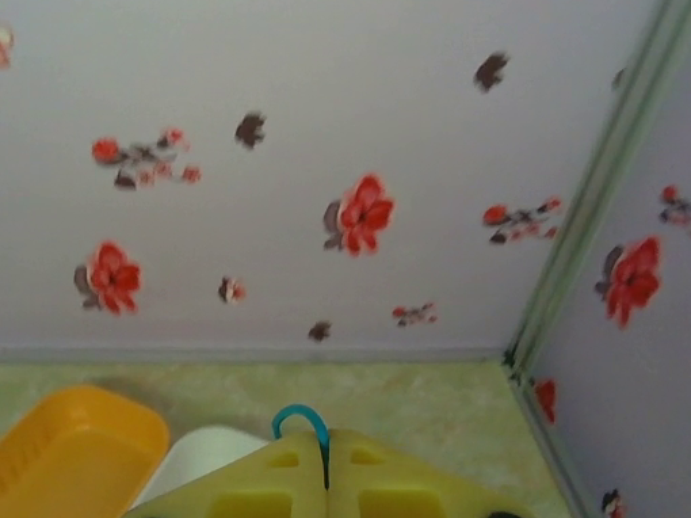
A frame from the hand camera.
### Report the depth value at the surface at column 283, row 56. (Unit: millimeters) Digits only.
539

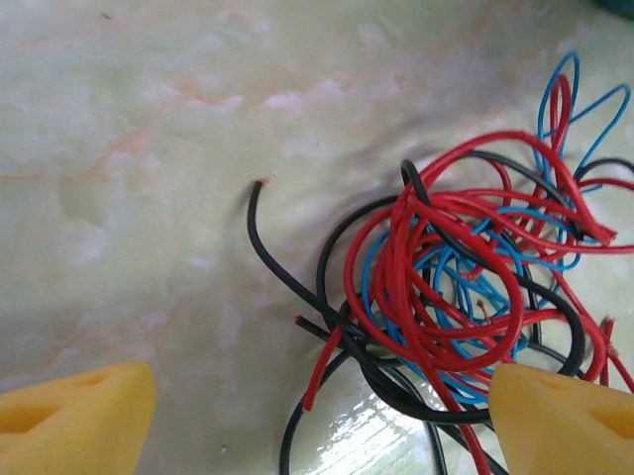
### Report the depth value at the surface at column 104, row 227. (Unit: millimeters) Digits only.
129

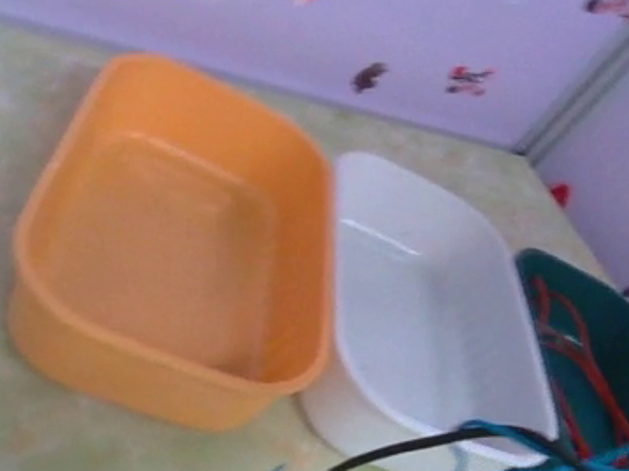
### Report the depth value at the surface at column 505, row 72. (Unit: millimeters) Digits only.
821

